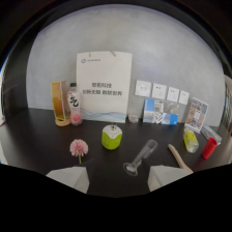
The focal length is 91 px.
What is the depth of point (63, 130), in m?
0.367
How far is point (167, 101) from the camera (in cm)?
48.6
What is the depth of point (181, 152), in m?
0.280
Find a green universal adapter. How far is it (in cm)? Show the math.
Location: (111, 137)
Opposite edges: (101, 137), (121, 137)
Size in pixels = 121 − 101 = 20 px
Physical size ≈ 6.4 cm
Distance from the camera = focal length × physical size ÷ size in pixels = 91 × 6.4 ÷ 20 = 29.1 cm
